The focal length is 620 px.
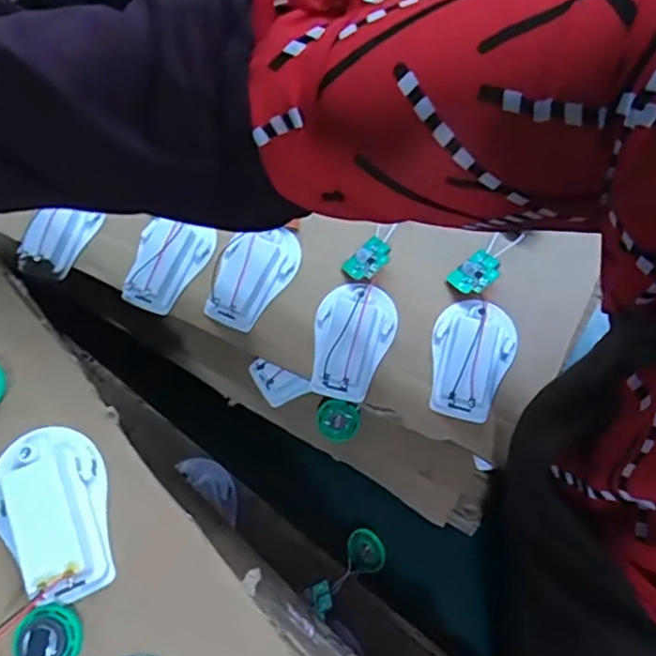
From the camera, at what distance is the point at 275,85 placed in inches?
9.57

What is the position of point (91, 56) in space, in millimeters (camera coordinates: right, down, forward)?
(-93, -107, 252)

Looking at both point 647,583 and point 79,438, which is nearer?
point 647,583

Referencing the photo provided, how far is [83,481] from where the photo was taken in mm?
293

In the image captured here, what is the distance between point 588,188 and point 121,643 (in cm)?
26.7

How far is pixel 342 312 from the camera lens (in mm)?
411

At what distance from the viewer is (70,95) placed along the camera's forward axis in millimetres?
249

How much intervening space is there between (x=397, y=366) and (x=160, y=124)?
21.9 centimetres

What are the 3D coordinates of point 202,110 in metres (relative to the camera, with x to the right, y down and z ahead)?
(-0.049, -0.086, 0.250)

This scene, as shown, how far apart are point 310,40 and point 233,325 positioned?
0.713 ft

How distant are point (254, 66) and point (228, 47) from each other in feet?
0.038

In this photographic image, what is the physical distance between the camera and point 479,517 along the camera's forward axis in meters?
0.407

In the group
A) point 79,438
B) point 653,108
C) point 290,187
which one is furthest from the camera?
point 79,438

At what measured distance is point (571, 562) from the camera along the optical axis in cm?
27.0

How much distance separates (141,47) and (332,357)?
212mm

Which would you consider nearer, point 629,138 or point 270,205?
point 629,138

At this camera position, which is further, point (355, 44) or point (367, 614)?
point (367, 614)

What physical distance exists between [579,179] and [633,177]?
0.023m

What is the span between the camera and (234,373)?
43.1cm

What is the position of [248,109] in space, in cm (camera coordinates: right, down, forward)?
(-3.1, -8.6, 24.9)

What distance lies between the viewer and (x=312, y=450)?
420mm

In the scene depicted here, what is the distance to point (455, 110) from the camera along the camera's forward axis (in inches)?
8.50

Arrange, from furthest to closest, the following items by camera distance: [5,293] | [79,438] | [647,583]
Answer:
1. [5,293]
2. [79,438]
3. [647,583]
